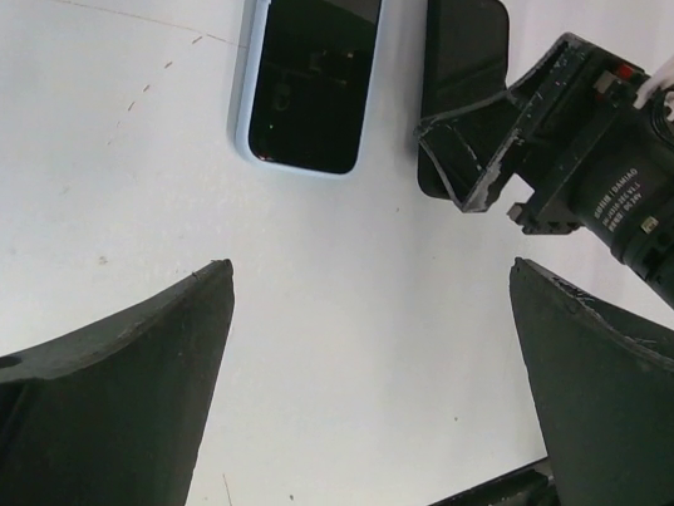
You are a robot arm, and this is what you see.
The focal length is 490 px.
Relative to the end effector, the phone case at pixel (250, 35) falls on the left.
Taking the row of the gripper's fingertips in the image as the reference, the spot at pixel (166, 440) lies below it.
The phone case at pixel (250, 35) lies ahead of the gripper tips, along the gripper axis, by 0.15 metres.
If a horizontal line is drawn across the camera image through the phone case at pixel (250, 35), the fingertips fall below it.
